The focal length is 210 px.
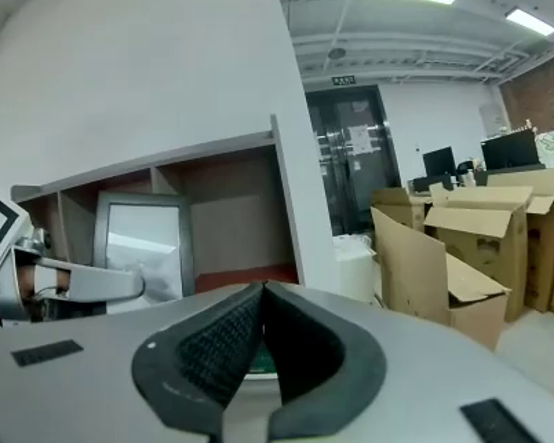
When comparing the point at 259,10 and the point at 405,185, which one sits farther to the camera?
the point at 405,185

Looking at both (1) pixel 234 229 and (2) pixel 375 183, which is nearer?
(1) pixel 234 229

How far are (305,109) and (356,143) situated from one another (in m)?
2.933

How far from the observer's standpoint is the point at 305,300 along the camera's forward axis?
0.312 feet

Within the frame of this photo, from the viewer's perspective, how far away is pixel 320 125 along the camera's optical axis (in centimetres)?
296.7

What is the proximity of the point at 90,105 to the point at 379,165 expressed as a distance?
3.457m

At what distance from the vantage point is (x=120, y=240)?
199 millimetres

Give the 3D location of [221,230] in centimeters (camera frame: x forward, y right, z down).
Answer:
(50.9, -13.7, 2.4)

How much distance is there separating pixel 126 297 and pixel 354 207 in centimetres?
329.3

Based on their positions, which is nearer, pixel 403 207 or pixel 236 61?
pixel 236 61

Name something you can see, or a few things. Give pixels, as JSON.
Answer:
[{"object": "shelf", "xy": [221, 164]}]

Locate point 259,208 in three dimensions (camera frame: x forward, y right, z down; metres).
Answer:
(0.503, -0.041, -0.031)

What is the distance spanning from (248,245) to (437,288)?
1.650 feet

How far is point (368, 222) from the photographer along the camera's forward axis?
10.500 feet

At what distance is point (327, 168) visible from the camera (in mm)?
3084

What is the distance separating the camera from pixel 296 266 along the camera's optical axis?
0.385 metres

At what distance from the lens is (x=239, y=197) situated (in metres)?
0.498

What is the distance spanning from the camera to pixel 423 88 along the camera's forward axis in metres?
2.729
